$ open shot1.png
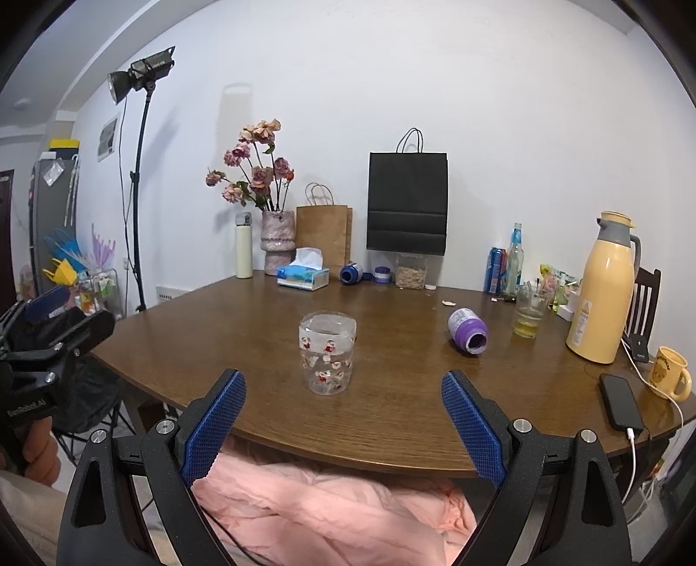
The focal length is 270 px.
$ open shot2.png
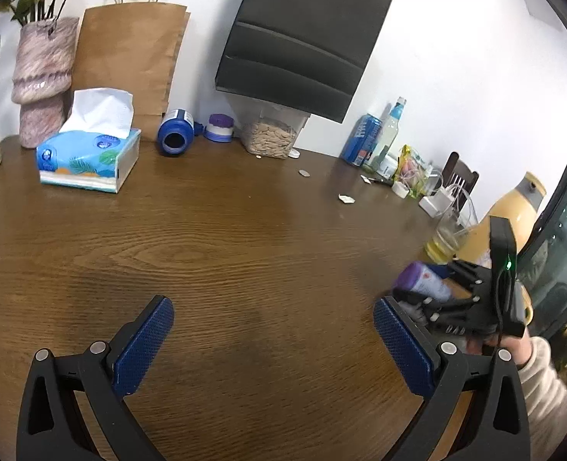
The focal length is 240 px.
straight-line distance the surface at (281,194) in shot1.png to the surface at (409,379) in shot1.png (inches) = 34
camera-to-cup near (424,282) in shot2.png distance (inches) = 9
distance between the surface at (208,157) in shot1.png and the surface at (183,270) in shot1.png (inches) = 23
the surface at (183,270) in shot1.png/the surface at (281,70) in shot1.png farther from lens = surface at (183,270) in shot1.png
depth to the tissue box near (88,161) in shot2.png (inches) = 8
